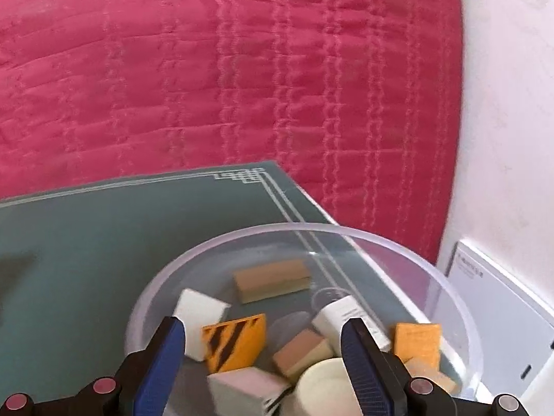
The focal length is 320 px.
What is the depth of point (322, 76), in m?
0.546
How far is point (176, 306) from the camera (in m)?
0.223
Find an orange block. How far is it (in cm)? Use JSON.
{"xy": [416, 340], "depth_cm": 17.4}
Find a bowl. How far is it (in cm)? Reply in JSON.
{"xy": [390, 282], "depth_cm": 26.5}
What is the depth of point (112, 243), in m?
0.336
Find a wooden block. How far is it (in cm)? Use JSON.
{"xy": [273, 280], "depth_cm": 25.6}
